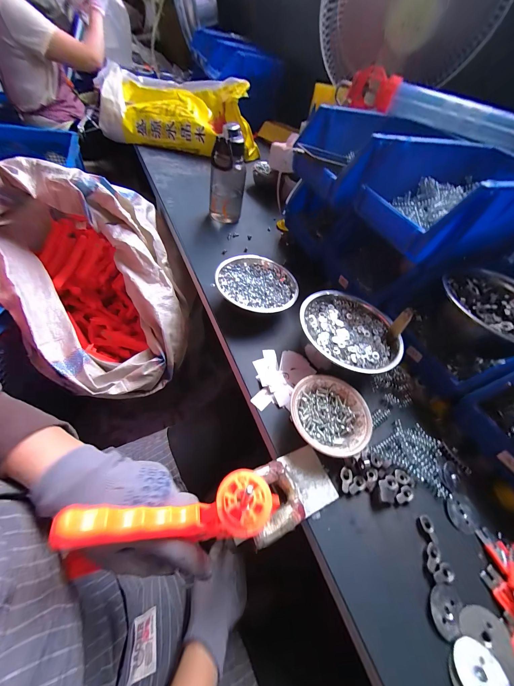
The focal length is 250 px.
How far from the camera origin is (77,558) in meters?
0.237

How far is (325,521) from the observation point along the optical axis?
318 millimetres

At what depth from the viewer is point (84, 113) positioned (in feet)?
3.900

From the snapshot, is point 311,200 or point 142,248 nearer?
point 142,248

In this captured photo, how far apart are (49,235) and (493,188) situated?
3.372 feet

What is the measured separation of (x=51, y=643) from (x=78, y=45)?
65.01 inches

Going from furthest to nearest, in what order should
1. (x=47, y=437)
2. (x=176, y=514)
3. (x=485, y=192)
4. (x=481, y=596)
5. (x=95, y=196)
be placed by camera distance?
(x=95, y=196), (x=485, y=192), (x=481, y=596), (x=47, y=437), (x=176, y=514)

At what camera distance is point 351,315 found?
48.8 centimetres

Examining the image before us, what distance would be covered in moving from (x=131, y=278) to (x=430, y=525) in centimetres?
69.4

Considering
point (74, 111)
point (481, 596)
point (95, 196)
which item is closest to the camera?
point (481, 596)

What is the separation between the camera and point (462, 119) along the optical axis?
588 mm

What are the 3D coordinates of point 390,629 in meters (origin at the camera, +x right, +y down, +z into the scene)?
(0.144, 0.310, 0.269)

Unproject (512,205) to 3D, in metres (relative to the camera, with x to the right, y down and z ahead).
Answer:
(0.430, -0.232, 0.418)

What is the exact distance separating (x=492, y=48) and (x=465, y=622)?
1.226 m

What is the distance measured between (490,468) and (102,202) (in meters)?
0.900

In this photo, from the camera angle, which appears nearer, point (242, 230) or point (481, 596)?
point (481, 596)

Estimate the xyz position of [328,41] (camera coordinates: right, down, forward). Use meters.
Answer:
(0.216, -0.906, 0.746)

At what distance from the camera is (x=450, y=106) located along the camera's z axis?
593mm

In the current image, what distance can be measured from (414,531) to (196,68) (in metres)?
2.228

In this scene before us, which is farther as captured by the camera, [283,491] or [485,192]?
[485,192]

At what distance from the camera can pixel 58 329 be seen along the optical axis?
0.537 metres

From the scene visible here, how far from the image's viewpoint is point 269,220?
816 millimetres

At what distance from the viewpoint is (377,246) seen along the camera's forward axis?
572 millimetres
